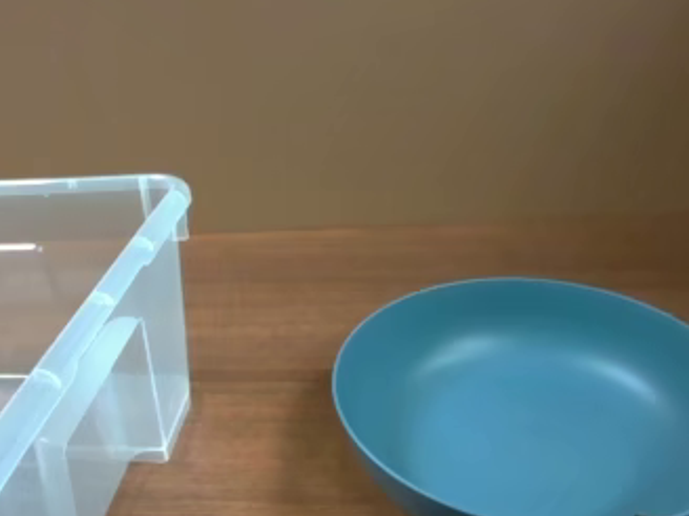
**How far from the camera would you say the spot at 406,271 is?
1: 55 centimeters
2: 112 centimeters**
1

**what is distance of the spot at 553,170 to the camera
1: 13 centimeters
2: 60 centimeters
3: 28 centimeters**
2

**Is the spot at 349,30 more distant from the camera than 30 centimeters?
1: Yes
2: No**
1

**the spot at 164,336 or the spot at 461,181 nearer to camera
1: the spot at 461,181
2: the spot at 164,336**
2

